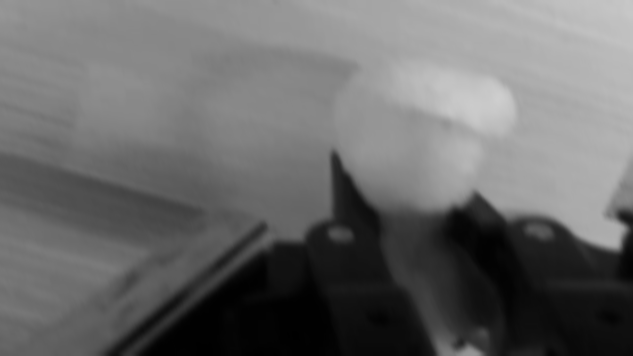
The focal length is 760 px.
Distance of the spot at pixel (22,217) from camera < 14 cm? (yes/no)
no
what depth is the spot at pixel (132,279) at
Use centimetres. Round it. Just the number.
11
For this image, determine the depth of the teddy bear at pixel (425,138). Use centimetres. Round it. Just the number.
16
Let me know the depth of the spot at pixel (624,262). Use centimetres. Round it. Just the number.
13
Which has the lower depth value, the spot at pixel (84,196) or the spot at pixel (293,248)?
spot at pixel (293,248)
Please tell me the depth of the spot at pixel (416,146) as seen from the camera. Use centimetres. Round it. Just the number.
16
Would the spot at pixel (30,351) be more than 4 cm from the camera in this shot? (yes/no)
yes
